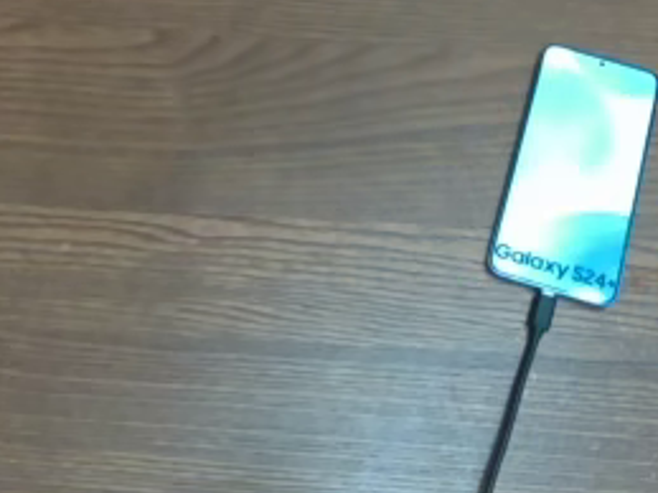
Question: What width must the gripper clear to close on the phone near (557, 247)? Tell me briefly.
Answer: Best guess: 7 cm.

